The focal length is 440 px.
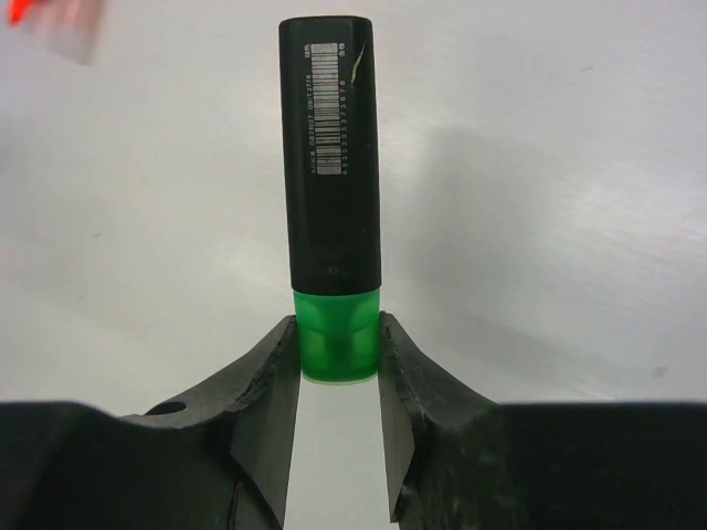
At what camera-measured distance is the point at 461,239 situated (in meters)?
0.196

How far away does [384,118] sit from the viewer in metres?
0.202

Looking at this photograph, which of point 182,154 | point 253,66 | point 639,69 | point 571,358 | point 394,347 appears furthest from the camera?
point 182,154

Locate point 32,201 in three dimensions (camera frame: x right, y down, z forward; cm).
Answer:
(-22.0, -4.6, 29.4)

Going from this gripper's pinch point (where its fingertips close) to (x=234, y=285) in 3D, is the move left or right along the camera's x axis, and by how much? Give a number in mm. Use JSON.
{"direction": "left", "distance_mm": 62}

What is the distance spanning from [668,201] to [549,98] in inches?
2.41

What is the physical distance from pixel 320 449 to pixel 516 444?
22.5 centimetres

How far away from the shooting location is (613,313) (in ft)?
0.585

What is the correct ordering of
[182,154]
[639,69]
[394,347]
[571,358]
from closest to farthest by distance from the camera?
[394,347], [639,69], [571,358], [182,154]

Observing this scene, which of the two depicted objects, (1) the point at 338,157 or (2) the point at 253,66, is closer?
(1) the point at 338,157

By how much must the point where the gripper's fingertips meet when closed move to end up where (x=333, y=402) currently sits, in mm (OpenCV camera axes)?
(-7, 52, 81)

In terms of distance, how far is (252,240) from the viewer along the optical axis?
0.774 ft

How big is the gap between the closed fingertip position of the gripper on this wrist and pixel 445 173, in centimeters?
8.9

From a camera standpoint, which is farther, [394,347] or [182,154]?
[182,154]

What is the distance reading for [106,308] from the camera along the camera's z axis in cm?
28.2

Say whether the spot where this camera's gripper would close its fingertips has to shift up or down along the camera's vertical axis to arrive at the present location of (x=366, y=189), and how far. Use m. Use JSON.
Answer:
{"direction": "up", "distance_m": 0.041}

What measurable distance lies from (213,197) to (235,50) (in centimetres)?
7.7

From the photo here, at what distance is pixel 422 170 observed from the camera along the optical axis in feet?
0.652

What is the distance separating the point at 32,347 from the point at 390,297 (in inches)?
10.80

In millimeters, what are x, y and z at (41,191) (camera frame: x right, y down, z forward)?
(-211, -52, 290)

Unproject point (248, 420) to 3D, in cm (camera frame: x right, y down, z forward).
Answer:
(-1.7, 2.4, 7.0)

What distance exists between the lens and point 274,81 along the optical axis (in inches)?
8.65

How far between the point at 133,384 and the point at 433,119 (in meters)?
0.245

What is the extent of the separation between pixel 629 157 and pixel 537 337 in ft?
0.267

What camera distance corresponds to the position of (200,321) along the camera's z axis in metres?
0.255

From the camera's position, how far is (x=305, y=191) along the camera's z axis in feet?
0.394
